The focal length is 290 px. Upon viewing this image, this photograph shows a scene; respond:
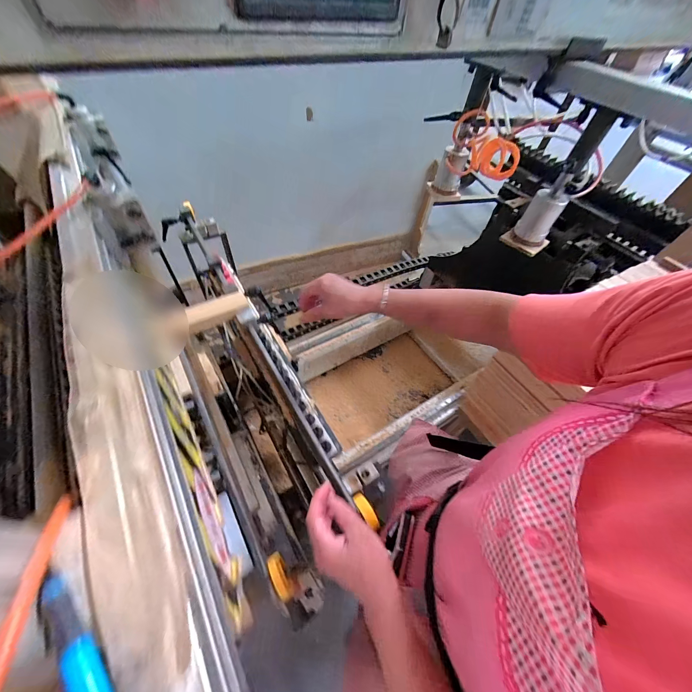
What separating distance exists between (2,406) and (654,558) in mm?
698

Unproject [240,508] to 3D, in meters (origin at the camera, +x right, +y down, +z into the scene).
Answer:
(-0.149, 0.231, 0.416)

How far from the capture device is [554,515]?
195 mm

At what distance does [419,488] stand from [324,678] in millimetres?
938

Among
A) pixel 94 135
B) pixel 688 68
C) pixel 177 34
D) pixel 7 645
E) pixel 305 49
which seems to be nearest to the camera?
pixel 7 645

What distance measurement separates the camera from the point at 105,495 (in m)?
0.188

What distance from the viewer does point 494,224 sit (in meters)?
1.329

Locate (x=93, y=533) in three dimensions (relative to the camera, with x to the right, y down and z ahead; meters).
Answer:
(-0.151, 0.112, 0.175)

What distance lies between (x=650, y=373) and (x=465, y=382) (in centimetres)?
119.3

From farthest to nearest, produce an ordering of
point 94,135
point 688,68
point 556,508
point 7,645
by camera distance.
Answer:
1. point 688,68
2. point 94,135
3. point 556,508
4. point 7,645

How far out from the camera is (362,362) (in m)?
1.649

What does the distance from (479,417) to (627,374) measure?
613mm

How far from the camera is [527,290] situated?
1.321 metres

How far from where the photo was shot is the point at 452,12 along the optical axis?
49.4cm

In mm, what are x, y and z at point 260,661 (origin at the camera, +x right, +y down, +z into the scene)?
(-270, 995, 923)

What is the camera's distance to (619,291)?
25.9 cm

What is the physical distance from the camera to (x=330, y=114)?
100.9cm

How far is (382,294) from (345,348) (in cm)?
104.4

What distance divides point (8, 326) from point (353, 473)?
603 millimetres

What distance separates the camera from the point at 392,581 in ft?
1.034

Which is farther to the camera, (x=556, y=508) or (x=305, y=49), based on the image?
(x=305, y=49)

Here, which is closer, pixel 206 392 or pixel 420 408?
pixel 206 392

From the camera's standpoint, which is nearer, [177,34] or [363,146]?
[177,34]
